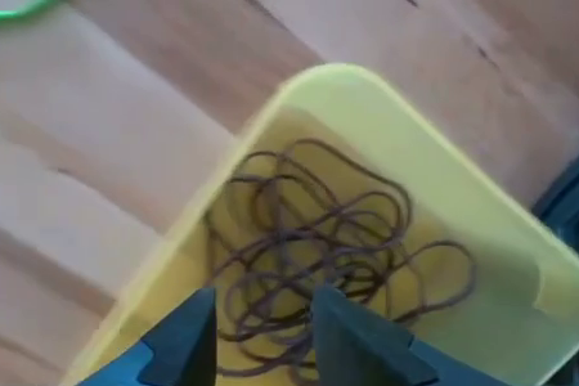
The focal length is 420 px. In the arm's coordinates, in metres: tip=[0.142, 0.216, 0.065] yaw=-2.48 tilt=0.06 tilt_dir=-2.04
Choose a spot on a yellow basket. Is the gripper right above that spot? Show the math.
Yellow basket: pixel (480, 245)
Spot straight below the gripper: (246, 219)
Offset right in the picture ≈ 0.096 m
Offset up in the picture ≈ -0.007 m
Picture right, in the arm's axes = (cos(yaw), sin(yaw)) = (cos(-2.48), sin(-2.48)) = (-0.789, -0.614)
Picture up, in the arm's axes = (-sin(yaw), cos(yaw)) = (0.614, -0.789)
Move = offset right * picture right + offset up * picture up = 0.096 * (-0.789, -0.614) + (-0.007) * (0.614, -0.789) = (-0.080, -0.053) m
New position = tip + move = (0.142, 0.216) + (-0.080, -0.053) = (0.062, 0.163) m
Distance to move = sqrt((-0.080)^2 + (-0.053)^2) = 0.096 m
Lined up (within 0.02 m)? 0.096 >= 0.02, so no
